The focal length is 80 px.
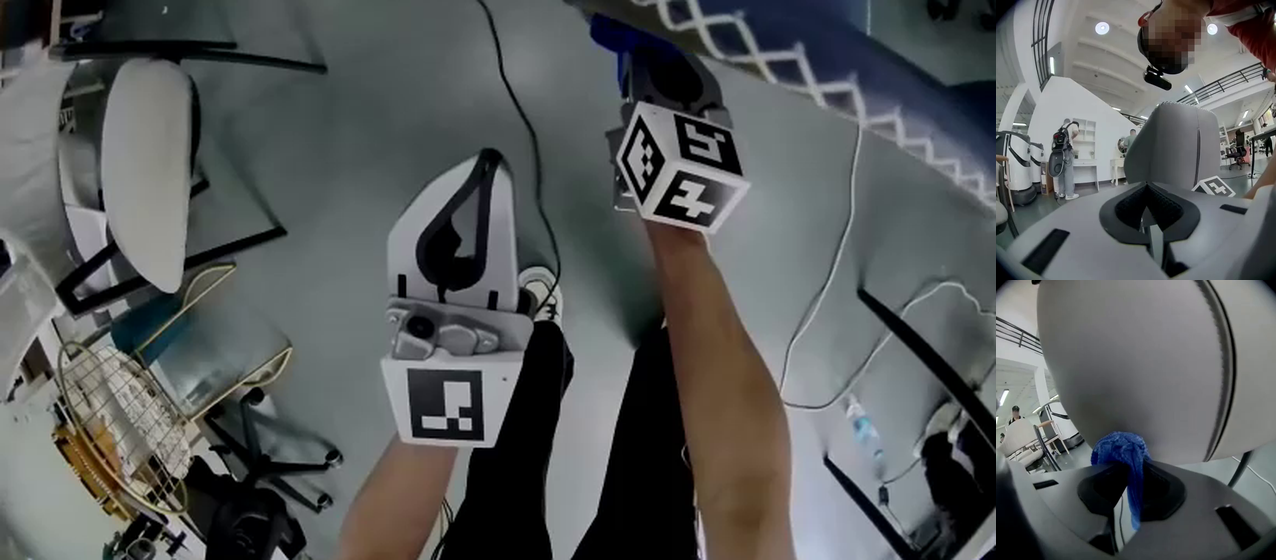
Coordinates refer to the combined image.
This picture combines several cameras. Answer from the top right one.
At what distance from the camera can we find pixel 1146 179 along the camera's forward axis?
8.76 inches

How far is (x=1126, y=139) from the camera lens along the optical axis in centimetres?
244.7

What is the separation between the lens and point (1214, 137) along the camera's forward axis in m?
0.242

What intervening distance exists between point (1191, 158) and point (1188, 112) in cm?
14.7

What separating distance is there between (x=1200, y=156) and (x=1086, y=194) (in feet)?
7.492

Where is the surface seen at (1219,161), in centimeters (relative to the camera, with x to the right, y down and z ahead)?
(35.6, 9.3, 25.0)

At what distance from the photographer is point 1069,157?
1345mm

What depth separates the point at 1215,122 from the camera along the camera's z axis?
0.804 ft

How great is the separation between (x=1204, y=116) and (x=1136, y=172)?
1.009 feet

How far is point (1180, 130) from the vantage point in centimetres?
21.6

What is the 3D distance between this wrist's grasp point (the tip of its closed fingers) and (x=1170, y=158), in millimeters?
127

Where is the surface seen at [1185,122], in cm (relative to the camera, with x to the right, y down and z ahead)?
(14.5, -5.4, 21.8)

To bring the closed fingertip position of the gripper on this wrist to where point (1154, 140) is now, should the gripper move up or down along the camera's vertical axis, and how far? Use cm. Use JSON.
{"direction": "up", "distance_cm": 5.2}

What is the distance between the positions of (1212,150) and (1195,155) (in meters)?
0.099

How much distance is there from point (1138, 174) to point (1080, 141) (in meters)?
2.515

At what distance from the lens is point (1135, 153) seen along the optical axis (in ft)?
0.817

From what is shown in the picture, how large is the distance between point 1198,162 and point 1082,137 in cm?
267.7

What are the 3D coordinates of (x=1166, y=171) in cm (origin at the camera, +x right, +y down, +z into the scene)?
(8.2, 8.9, 20.9)

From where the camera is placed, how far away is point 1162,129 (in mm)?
209

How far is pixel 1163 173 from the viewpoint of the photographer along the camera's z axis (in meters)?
0.208

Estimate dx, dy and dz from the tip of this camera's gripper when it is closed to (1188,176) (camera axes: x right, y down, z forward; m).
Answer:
(0.147, 0.066, 0.113)
